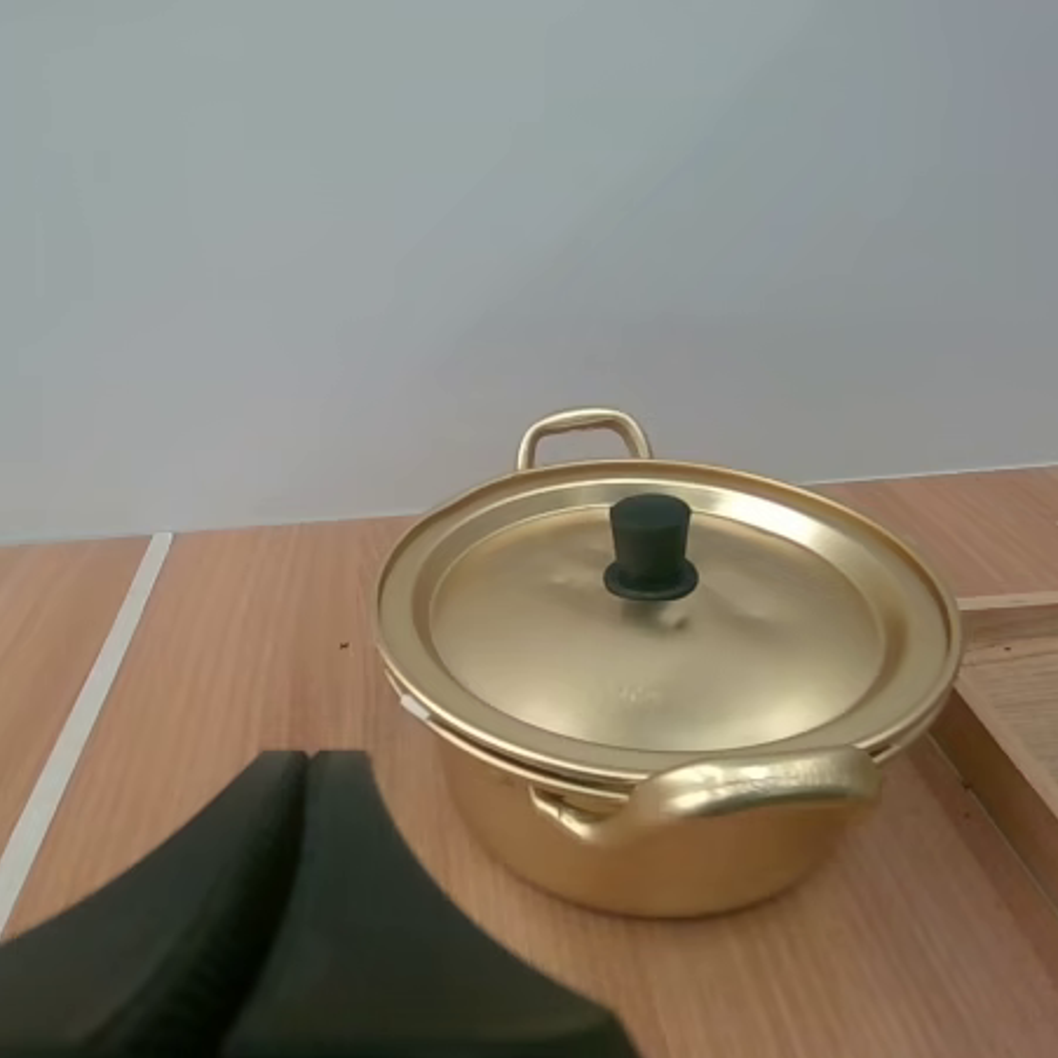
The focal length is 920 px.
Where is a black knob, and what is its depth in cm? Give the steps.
Position in the image: (655, 545)
Edge pixels: (650, 493), (650, 601)
Size in pixels = 601 - 493 = 108 px
Physical size ~ 3.2 cm
Depth = focal length * physical size / size in pixels = 920 * 3.2 / 108 = 27.3 cm
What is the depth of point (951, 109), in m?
0.382
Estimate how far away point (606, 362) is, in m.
0.447
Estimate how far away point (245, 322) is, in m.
0.436
